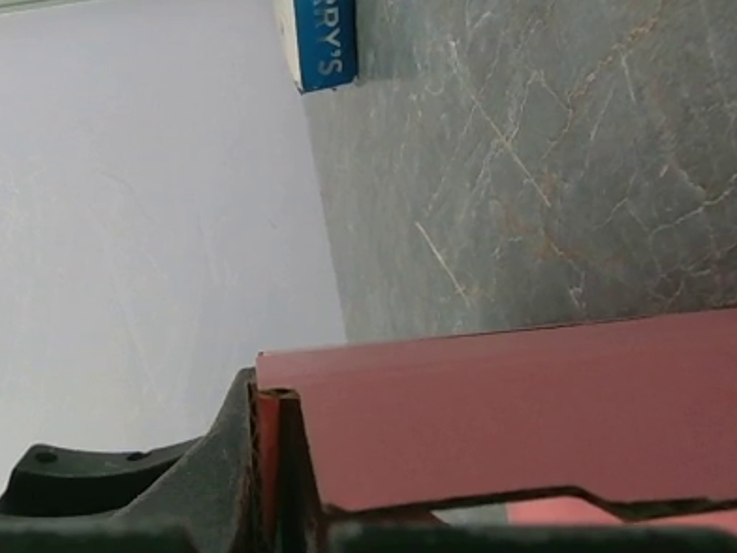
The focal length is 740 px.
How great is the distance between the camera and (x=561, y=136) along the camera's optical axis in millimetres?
180

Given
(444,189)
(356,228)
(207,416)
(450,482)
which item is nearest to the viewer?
(450,482)

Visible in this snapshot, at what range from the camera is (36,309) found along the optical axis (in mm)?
697

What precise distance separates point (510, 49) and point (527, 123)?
0.068 ft

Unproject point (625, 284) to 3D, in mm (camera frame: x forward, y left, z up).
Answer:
(163, -54, -2)

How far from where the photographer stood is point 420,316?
356 mm

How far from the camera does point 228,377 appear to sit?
2.329ft

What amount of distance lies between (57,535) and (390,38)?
317 mm

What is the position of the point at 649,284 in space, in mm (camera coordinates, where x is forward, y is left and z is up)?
(153, -55, -2)

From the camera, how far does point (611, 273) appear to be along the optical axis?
0.167 metres

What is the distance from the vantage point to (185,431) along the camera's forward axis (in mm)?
699

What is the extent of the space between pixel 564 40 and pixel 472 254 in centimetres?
10.2

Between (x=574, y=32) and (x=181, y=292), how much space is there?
60.0cm

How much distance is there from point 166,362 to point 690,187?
2.075ft

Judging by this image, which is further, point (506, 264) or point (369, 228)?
point (369, 228)

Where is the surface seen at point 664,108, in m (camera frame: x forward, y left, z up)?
(0.139, -0.053, 0.030)

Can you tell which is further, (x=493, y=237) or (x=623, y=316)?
(x=493, y=237)

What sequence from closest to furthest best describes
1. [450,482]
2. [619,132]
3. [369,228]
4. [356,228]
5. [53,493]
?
[450,482] → [619,132] → [53,493] → [369,228] → [356,228]

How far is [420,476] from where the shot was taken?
0.078 metres

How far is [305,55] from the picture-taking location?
1.285ft

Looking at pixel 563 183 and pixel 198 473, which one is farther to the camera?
pixel 563 183

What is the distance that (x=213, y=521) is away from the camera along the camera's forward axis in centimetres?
7.5

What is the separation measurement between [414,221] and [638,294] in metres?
0.185
